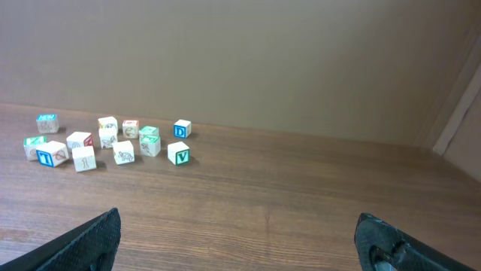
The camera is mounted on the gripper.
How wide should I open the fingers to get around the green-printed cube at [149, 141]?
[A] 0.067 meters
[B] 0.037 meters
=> B
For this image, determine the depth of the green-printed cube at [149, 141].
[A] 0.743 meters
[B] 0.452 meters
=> B
